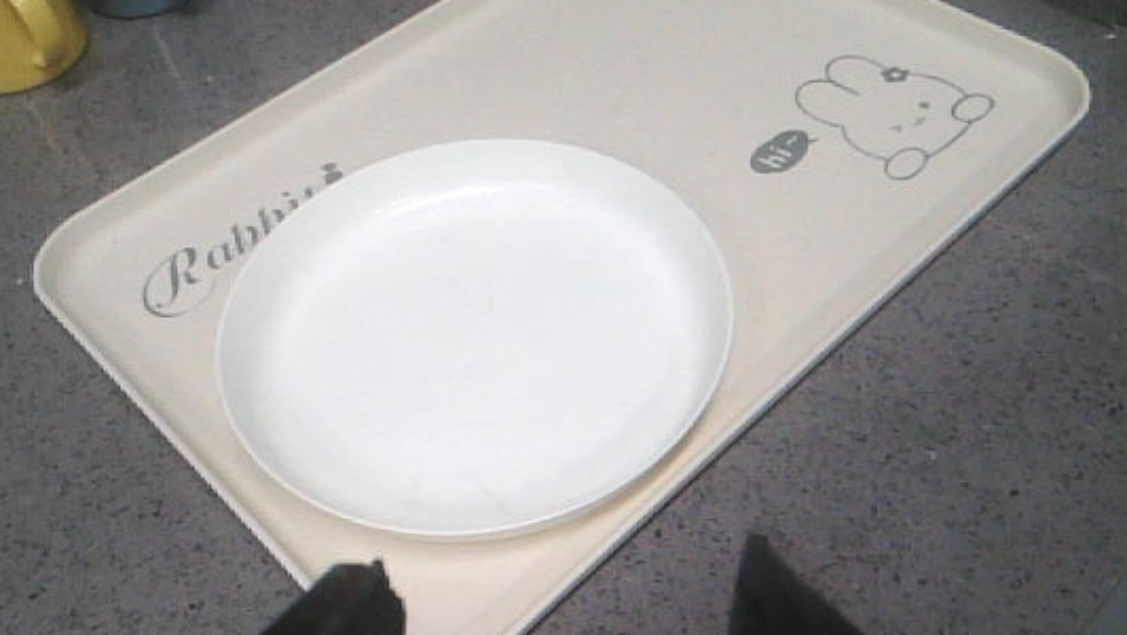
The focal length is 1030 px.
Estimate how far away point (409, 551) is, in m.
0.34
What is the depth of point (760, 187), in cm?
42.8
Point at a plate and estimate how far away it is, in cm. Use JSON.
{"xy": [470, 341], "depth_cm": 38.4}
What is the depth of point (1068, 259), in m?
0.39
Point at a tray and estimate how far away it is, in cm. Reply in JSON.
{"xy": [838, 117], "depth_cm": 45.0}
